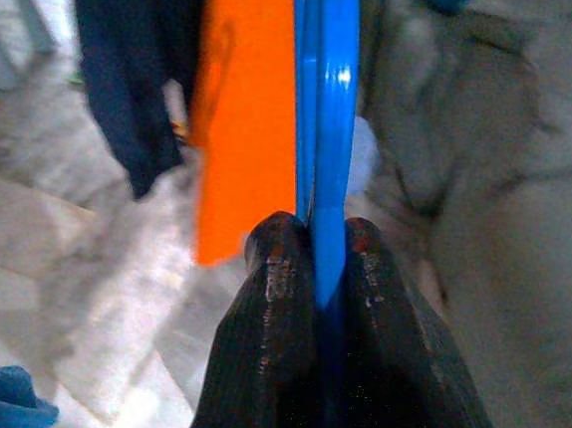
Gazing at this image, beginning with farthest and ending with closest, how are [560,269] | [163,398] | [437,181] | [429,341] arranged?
[437,181] > [163,398] > [560,269] > [429,341]

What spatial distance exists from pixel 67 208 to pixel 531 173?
931mm

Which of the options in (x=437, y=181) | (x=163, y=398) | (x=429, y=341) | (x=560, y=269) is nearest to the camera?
(x=429, y=341)

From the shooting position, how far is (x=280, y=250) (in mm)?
73

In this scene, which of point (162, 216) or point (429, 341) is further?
point (162, 216)

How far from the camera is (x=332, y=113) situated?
69 mm

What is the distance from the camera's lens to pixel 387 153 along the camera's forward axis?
113.2 cm

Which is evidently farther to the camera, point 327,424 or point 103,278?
point 103,278

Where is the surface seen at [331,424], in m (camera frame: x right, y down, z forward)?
(0.008, 0.035, 0.067)

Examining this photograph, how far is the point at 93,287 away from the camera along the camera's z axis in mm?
821

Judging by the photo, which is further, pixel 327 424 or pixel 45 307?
pixel 45 307

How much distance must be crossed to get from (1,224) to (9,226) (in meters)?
0.02

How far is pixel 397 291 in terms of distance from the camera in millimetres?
66

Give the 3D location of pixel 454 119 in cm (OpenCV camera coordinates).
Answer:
(34.1, -19.0, 81.6)

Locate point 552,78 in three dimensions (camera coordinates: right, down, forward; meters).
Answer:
(0.354, -0.181, 0.537)

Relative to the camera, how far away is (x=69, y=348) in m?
0.74

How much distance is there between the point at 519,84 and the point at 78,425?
35.26 inches

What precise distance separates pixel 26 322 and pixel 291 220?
0.87 meters

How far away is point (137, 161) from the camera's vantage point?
478 millimetres

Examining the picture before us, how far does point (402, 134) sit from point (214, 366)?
1.01 meters

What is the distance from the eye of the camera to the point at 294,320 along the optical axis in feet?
0.20

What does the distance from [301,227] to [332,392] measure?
32 mm

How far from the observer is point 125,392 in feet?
2.31
